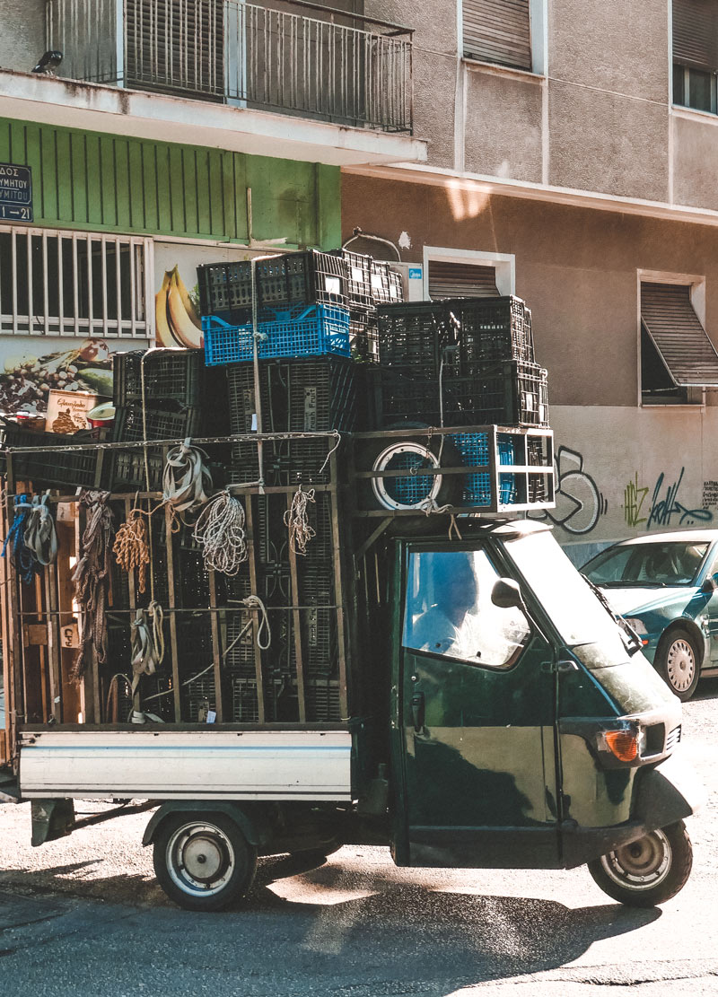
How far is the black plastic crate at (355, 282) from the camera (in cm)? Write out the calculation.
Edge pixels: (356, 253), (357, 304)
True size ≈ 27.6 cm
Size in the image = √((357 - 356)² + (304 - 253)²) = 51 px
Focal length ≈ 2520 px
Depth = focal length · true size / size in the image = 2520 · 27.6 / 51 = 1363.8 cm
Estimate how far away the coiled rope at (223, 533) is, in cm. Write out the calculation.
Edge pixels: (225, 490), (231, 576)
True size ≈ 39.1 cm
Size in the image = √((231 - 225)² + (576 - 490)²) = 86 px
Depth = focal length · true size / size in the image = 2520 · 39.1 / 86 = 1145.7 cm
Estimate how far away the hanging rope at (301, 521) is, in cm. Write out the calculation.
Edge pixels: (299, 486), (299, 555)
True size ≈ 31.0 cm
Size in the image = 555 - 486 = 69 px
Depth = focal length · true size / size in the image = 2520 · 31.0 / 69 = 1132.2 cm
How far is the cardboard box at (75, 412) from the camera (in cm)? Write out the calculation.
Edge pixels: (47, 403), (98, 403)
True size ≈ 28.9 cm
Size in the image = 98 - 47 = 51 px
Depth = focal length · true size / size in the image = 2520 · 28.9 / 51 = 1428.0 cm
